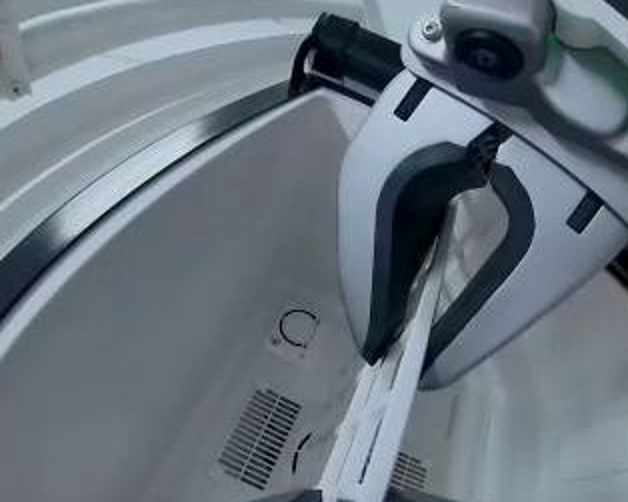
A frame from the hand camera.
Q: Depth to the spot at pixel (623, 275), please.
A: 19.7 cm.
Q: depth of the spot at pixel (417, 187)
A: 11.6 cm.
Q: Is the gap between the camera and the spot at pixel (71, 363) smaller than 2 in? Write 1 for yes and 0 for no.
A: 0
